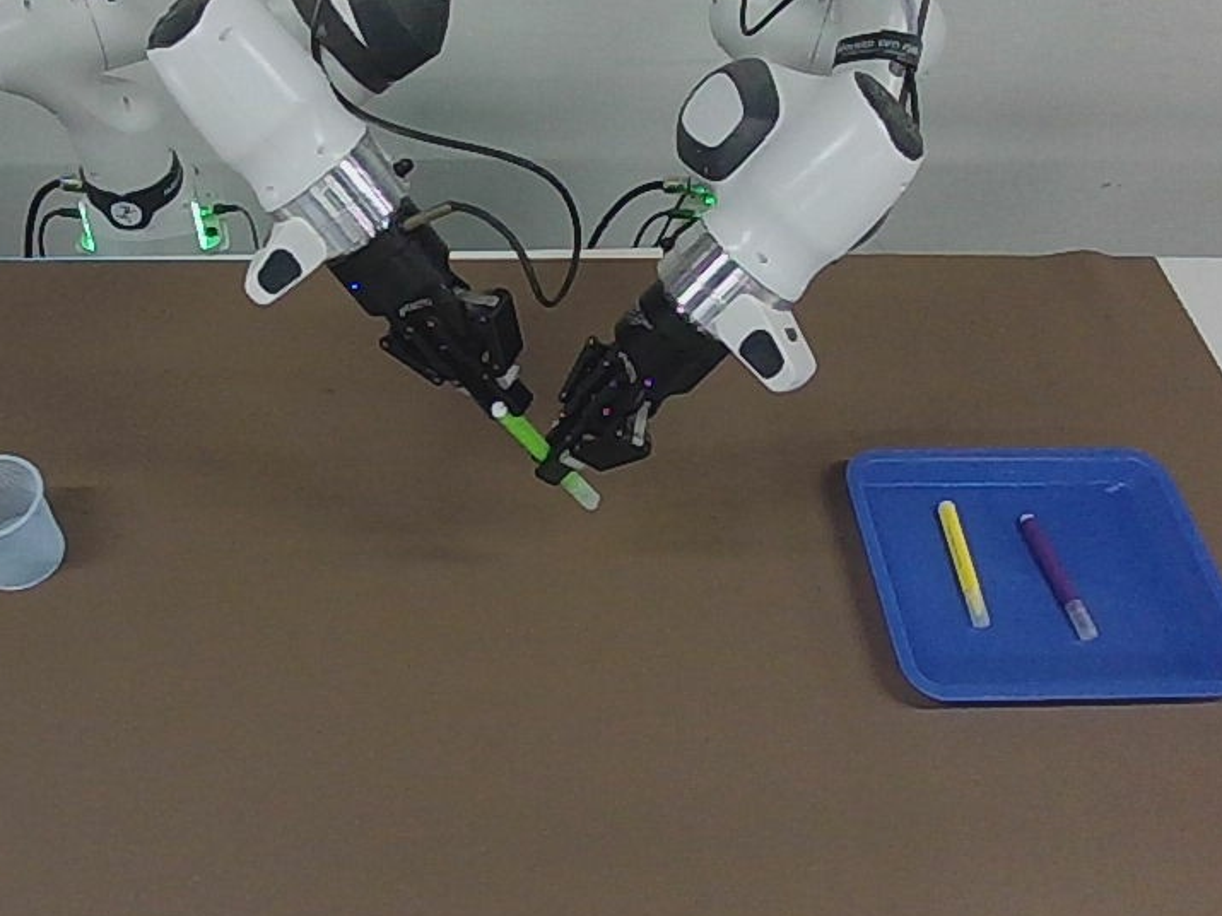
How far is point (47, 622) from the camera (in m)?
0.96
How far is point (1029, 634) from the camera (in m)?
0.97
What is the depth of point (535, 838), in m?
0.86
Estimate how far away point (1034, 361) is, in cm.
116.5
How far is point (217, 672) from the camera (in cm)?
93.6
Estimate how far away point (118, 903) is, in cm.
82.2
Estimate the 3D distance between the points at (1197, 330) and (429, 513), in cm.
90.9
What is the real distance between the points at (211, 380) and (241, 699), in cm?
37.2
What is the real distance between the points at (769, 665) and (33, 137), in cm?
154.5
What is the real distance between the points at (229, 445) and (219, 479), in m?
0.04
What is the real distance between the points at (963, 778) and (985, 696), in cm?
7.8
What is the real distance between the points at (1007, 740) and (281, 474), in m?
0.71
